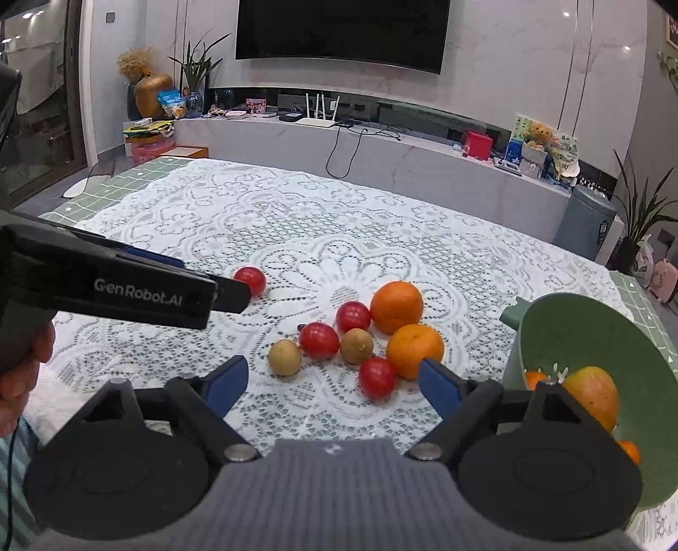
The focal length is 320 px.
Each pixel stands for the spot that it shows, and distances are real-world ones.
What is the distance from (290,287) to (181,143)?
6.654 feet

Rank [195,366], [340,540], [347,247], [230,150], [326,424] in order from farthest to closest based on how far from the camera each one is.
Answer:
[230,150] > [347,247] > [195,366] > [326,424] > [340,540]

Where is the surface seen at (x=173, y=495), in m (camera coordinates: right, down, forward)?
(-0.028, 0.036, 0.041)

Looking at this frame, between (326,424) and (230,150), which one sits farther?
(230,150)

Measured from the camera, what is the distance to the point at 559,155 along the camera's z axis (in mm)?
1263

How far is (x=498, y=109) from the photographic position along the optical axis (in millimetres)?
1330

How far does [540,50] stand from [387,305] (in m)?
1.78

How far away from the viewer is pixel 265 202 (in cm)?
47.1

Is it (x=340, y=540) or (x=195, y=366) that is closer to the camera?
(x=340, y=540)

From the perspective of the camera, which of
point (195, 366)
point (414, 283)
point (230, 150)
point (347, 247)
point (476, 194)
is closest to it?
point (195, 366)

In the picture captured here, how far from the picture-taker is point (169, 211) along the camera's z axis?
43.3cm

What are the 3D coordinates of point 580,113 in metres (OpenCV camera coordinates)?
(1.328, -0.927, 1.131)

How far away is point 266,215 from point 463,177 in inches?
49.91

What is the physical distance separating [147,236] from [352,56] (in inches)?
60.65

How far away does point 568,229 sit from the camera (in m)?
1.16

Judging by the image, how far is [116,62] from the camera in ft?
5.32

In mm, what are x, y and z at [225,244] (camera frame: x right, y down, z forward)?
(-133, -50, 370)

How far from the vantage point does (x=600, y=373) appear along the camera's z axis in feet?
0.58

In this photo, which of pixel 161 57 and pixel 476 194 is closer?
pixel 476 194

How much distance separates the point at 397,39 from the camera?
1222 millimetres

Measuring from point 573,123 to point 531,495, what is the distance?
76.10 inches

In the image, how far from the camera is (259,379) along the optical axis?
22.9cm

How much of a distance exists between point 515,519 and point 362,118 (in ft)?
6.14
